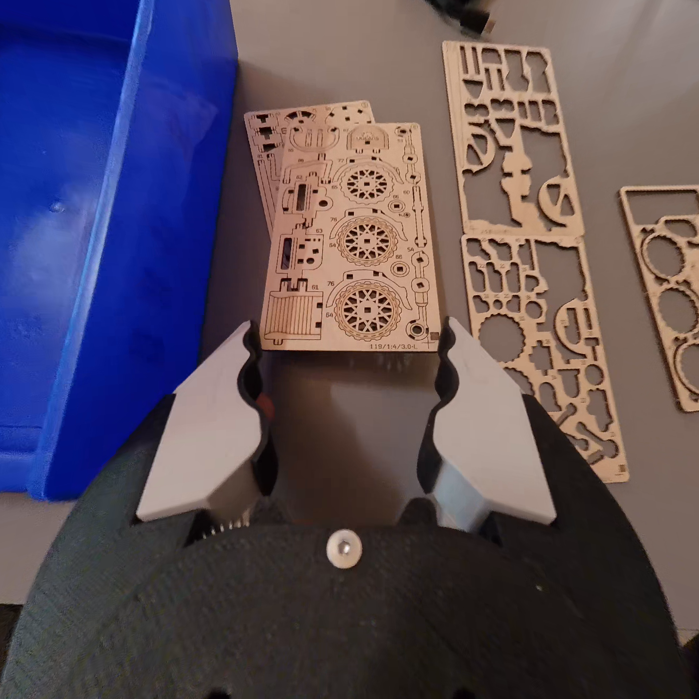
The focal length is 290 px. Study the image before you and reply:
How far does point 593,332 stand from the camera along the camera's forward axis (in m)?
0.197

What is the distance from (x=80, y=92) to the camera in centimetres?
19.4

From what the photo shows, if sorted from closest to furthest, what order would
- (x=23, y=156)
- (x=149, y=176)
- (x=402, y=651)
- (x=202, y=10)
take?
(x=402, y=651), (x=149, y=176), (x=202, y=10), (x=23, y=156)

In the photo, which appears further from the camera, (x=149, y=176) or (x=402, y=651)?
(x=149, y=176)

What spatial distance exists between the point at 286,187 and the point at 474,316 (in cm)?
14.5

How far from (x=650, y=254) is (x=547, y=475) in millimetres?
252

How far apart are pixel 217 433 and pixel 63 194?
0.698 ft

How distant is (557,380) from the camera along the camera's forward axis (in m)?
0.189

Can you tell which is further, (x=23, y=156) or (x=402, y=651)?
(x=23, y=156)

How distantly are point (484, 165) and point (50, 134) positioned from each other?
0.949ft

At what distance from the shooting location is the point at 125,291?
3.56 inches

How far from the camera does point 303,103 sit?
0.692ft

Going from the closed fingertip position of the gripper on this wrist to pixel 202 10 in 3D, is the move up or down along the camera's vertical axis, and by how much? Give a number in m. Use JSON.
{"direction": "up", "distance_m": 0.144}

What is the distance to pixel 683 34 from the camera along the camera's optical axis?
0.260m

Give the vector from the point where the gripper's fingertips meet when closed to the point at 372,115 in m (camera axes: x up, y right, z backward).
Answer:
(0.154, 0.016, -0.059)

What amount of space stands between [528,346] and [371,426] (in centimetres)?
11.5

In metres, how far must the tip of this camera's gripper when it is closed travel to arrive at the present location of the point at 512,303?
0.121

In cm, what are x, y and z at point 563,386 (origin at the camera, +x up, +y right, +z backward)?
(-2.4, 13.9, -19.1)

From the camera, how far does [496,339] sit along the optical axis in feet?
0.634

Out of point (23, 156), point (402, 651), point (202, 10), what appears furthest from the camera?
point (23, 156)

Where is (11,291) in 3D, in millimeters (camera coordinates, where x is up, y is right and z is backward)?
(34, -194, -169)

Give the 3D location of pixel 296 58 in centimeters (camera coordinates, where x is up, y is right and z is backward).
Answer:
(21.7, -3.9, -21.8)

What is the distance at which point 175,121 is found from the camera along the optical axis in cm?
11.6

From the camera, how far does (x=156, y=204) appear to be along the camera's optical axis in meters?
0.105

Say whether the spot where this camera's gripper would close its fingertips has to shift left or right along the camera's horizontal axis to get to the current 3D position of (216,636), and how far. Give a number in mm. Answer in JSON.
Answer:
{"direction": "left", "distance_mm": 19}

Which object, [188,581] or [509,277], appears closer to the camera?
[188,581]

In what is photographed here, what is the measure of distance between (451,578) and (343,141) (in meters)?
0.228
